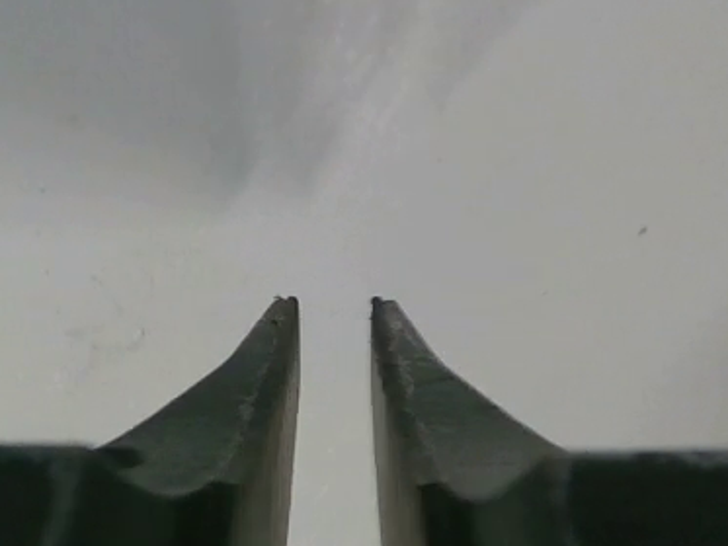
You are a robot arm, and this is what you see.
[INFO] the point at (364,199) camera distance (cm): 17.5
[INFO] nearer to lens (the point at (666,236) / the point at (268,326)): point at (268,326)
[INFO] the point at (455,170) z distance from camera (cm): 17.5
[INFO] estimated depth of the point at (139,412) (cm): 19.9
